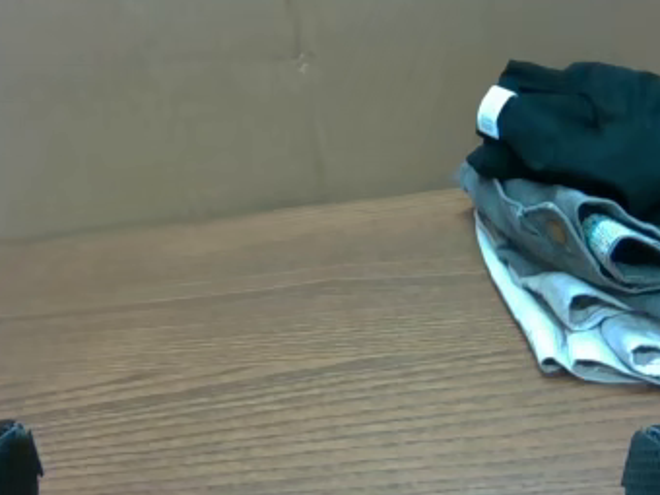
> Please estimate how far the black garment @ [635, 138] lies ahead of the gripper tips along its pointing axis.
29 centimeters
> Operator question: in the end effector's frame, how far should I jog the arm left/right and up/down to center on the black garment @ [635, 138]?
right 18 centimeters / down 4 centimeters
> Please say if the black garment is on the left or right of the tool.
right
